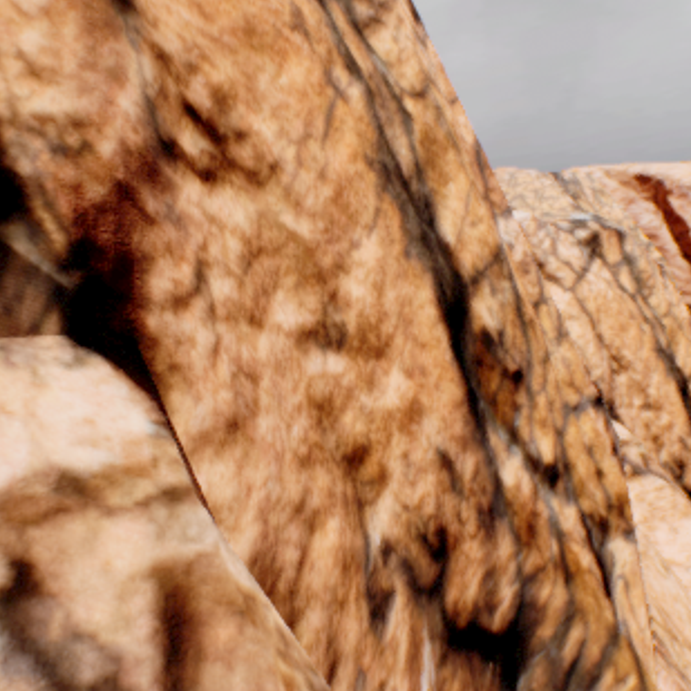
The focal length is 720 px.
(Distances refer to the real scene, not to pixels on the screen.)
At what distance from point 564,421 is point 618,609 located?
2.90 m

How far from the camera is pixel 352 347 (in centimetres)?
702

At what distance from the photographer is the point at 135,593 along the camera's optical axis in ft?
9.65

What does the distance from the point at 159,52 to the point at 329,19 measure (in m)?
3.22

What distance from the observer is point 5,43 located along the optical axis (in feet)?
12.8

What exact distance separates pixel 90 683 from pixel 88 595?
1.10 ft

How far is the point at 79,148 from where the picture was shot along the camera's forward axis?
13.9ft

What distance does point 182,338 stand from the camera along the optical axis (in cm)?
474

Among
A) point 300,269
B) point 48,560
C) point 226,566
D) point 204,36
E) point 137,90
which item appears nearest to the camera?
point 48,560

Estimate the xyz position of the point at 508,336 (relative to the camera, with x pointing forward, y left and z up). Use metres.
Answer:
(10.26, -2.22, 0.15)

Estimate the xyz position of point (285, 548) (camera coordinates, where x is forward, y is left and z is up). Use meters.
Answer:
(5.43, 0.48, -1.52)

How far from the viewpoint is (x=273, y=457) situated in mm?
5482

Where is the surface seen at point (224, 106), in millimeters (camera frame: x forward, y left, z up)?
(5966, 1056, 2052)

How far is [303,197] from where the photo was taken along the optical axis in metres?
6.70

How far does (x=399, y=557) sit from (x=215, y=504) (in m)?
2.93

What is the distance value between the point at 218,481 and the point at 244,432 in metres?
0.48

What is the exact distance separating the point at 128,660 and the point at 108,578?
1.13 feet

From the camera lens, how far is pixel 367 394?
712 cm

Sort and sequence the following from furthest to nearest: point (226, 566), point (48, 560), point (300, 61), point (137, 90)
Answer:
point (300, 61)
point (137, 90)
point (226, 566)
point (48, 560)

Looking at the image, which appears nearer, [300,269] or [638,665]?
[300,269]

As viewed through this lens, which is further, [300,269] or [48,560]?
[300,269]

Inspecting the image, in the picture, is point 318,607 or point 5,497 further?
point 318,607

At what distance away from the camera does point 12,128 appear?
3.81 metres
